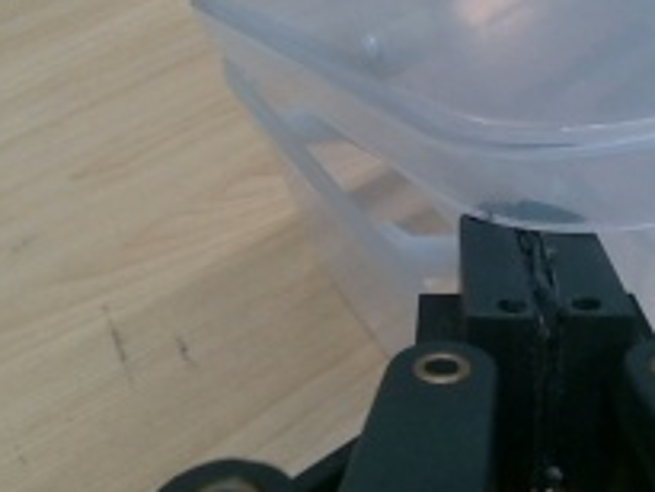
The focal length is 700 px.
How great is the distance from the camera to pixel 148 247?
31.5 cm

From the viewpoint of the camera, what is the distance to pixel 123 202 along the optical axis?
13.14 inches

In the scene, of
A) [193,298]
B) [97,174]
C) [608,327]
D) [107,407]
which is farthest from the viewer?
[97,174]

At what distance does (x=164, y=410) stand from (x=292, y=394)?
0.153ft

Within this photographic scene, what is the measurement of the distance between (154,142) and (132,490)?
0.168 m

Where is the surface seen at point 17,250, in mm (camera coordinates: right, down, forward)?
(-132, 2, 328)

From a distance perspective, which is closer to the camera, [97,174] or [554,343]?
[554,343]

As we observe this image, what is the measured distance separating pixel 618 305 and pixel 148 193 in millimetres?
282

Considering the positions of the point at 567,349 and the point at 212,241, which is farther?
the point at 212,241

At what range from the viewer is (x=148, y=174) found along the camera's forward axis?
0.342 m

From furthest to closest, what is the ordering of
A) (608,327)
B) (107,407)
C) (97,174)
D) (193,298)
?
(97,174)
(193,298)
(107,407)
(608,327)

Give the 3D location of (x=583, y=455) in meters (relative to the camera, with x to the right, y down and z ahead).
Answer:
(0.030, 0.025, 0.079)

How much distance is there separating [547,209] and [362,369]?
0.168 m

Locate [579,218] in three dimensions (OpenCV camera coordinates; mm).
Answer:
(38, -4, 101)

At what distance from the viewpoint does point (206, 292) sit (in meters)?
0.295

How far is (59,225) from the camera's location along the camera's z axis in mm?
333

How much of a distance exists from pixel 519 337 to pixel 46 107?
35.7 centimetres

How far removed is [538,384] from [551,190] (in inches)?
1.24

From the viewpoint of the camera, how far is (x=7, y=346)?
0.299 m

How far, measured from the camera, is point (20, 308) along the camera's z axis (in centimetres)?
30.9

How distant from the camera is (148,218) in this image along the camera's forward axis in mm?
325

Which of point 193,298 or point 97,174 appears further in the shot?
point 97,174

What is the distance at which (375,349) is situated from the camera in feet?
0.863
